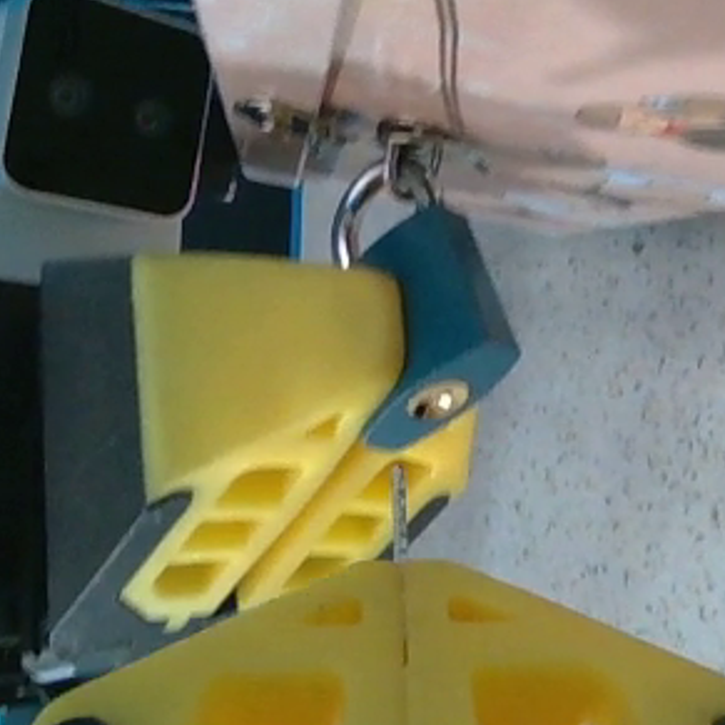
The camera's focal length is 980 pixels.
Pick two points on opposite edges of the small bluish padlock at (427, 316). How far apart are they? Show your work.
Real span ≈ 3.8 cm
Opposite edges: (403, 164), (444, 424)
Apparent span = sqrt((444 - 403)^2 + (424 - 164)^2) = 263 px
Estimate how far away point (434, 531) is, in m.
0.420
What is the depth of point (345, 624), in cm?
7.8
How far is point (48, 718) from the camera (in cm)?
6.5
